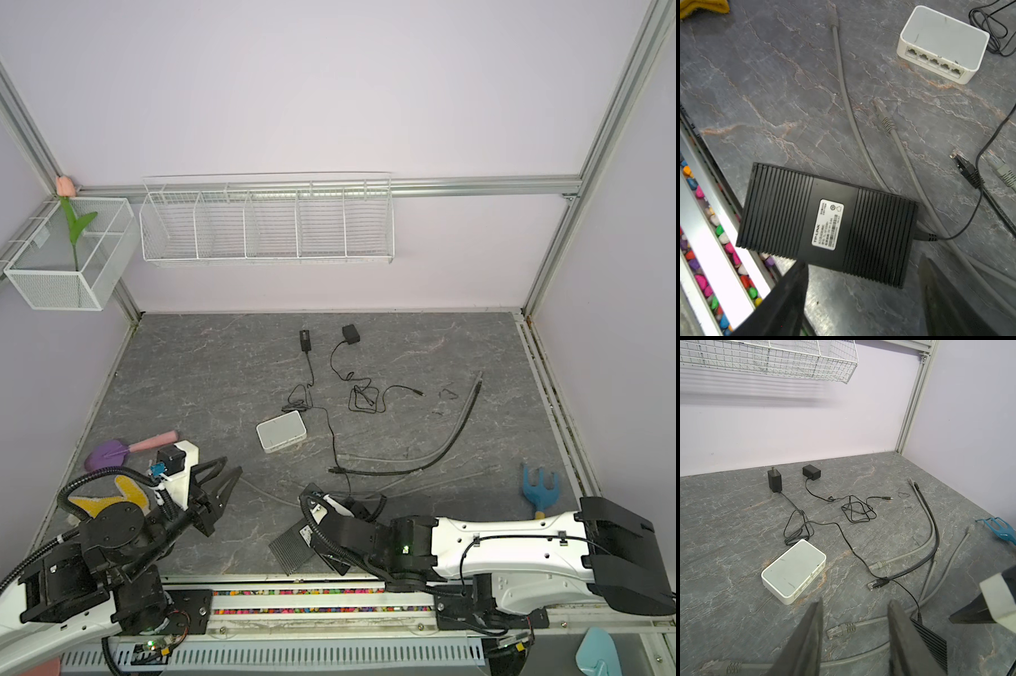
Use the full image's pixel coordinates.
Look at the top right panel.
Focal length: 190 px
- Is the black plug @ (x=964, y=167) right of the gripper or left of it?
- Right.
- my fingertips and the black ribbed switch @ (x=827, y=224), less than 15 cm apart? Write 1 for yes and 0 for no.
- 1
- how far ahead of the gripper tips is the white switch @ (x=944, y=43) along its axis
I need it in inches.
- About 8 in.
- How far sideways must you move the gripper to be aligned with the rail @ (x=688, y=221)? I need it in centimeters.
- 17 cm to the left.
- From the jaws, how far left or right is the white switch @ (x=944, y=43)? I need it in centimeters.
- 10 cm to the right.
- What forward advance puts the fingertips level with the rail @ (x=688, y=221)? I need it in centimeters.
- About 8 cm.
